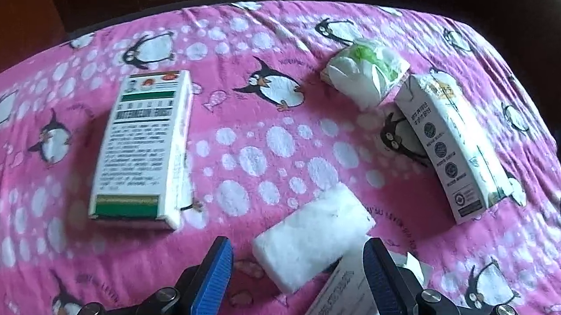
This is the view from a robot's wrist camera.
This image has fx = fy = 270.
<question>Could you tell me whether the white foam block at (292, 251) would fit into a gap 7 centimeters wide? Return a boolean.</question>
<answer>True</answer>
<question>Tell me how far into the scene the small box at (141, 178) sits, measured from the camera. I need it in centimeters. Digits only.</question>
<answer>13.0</answer>
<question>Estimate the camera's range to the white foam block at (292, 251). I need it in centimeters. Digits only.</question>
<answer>11.9</answer>
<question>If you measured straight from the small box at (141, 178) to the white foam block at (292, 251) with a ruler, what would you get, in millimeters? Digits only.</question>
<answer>90</answer>
